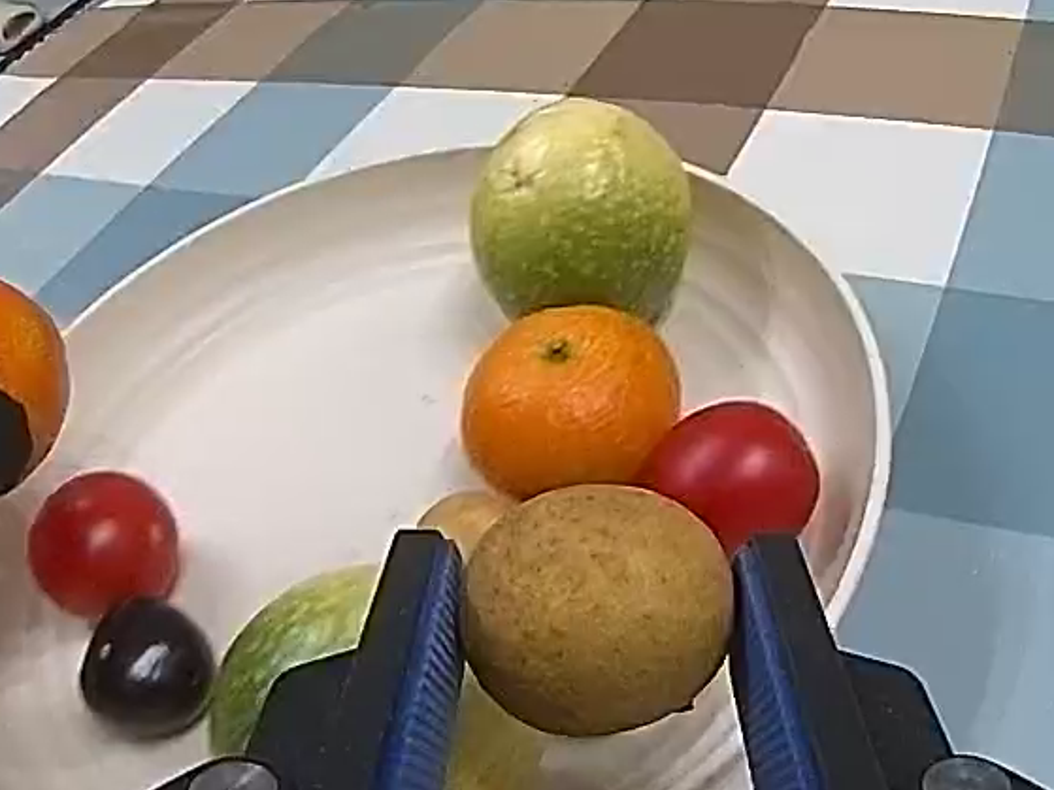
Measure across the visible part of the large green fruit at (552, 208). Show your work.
Actual size ≈ 4.5 cm
Edges: (472, 206), (691, 212)
Size in pixels = sqrt((691 - 472)^2 + (212 - 206)^2) = 219 px
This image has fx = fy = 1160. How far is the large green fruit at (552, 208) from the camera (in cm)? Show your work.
Distance = focal length * actual size / size in pixels = 1160 * 4.5 / 219 = 23.8 cm
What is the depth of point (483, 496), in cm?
19.9
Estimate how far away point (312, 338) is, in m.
0.28
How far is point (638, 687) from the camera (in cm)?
10.9
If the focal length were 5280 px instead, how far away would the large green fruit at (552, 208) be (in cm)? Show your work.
Distance = focal length * actual size / size in pixels = 5280 * 4.5 / 219 = 108.5 cm
